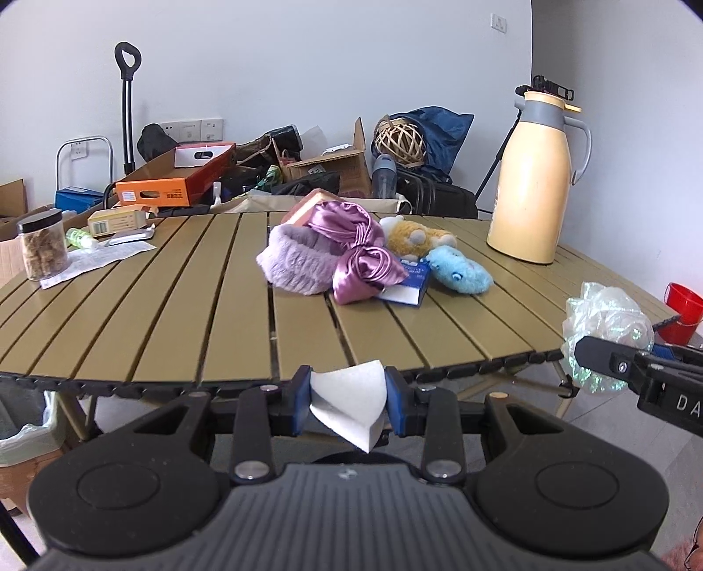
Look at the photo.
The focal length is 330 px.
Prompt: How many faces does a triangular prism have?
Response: Five

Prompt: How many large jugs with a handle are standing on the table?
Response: One

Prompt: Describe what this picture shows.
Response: A gripper holds a crumpled-looking white object in front of a slatted table with a large jug, soft fluffy items and a jar on it, with boxes and bags piled behind.

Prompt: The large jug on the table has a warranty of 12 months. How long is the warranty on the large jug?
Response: 12 months

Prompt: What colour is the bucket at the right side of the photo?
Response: Red

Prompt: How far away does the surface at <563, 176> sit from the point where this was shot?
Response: approx. 46.5 cm

